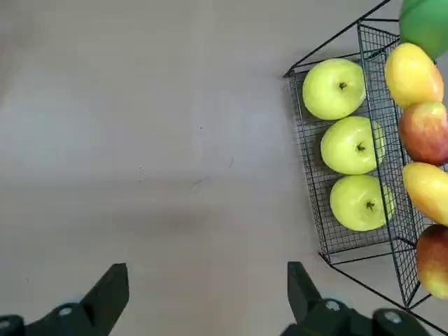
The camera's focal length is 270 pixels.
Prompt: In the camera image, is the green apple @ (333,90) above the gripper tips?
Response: Yes.

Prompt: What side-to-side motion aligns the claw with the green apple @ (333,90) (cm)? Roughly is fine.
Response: 19 centimetres to the right.

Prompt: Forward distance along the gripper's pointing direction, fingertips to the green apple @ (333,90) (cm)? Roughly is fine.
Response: Looks like 33 centimetres.

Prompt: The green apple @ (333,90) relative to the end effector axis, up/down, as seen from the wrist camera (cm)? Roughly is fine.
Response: Nudge it 15 centimetres up.

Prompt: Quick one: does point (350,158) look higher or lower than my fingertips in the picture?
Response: Point (350,158) is higher in the picture.

